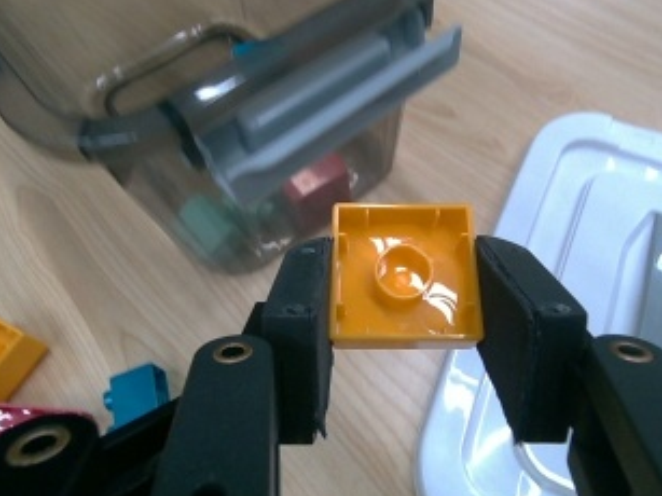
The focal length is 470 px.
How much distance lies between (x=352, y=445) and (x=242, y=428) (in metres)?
0.16

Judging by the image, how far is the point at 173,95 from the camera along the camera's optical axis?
0.427 ft

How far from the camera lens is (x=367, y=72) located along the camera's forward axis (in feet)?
0.51

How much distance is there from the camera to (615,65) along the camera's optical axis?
29.3cm

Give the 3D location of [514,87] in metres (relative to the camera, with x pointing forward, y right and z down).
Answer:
(0.292, 0.118, -0.103)

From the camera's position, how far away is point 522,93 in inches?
11.38

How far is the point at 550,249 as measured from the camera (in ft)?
0.75

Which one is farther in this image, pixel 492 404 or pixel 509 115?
pixel 509 115

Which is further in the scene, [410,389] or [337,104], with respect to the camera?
[410,389]

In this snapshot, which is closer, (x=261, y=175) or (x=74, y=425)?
(x=74, y=425)

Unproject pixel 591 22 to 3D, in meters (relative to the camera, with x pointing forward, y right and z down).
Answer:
(0.315, 0.184, -0.159)

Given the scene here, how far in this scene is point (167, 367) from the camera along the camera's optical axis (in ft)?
0.75

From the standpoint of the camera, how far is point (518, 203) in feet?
0.78

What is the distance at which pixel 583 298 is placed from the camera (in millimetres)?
211

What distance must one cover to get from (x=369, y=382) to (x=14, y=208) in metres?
0.23

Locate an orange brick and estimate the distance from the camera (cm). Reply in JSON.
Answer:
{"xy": [404, 274], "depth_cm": 9.7}

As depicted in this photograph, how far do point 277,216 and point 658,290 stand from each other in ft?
0.59

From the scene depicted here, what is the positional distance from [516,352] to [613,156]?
0.23 meters
